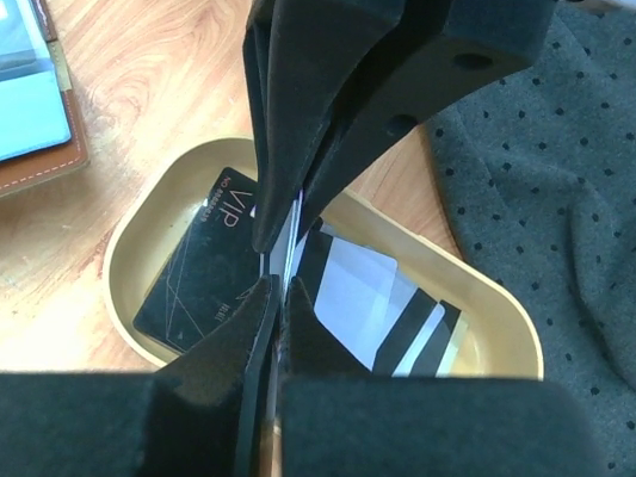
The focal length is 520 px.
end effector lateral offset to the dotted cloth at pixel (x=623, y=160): right 183 millimetres
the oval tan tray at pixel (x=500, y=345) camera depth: 251 millimetres
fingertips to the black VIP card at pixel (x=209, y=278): 92 millimetres
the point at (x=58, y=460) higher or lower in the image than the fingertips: lower
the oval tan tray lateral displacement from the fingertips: right 104 millimetres
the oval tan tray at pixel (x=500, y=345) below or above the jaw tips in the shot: below
